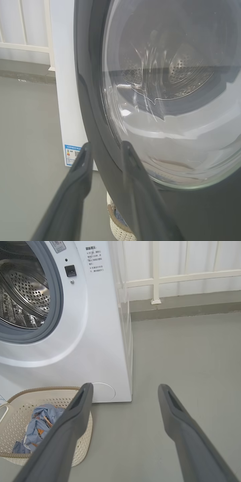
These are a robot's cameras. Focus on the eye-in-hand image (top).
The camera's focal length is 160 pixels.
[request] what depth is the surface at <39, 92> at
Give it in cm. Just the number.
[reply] 106.5
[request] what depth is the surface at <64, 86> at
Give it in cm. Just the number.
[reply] 42.3
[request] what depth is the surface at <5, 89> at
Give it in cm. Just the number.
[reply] 103.2
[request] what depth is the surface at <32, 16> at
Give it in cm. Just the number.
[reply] 99.3
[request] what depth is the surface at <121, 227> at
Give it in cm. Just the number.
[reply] 36.5
